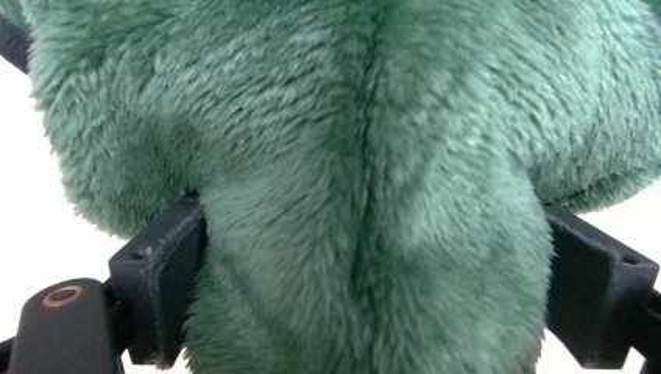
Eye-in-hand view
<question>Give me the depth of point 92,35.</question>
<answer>84 mm.</answer>
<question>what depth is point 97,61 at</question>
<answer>85 mm.</answer>
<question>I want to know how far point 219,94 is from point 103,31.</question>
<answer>34 mm.</answer>
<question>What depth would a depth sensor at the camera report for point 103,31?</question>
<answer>84 mm.</answer>
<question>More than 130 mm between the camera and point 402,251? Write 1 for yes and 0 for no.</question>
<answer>0</answer>
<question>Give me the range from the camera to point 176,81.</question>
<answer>83 mm.</answer>
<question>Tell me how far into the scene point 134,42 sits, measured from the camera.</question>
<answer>84 mm.</answer>
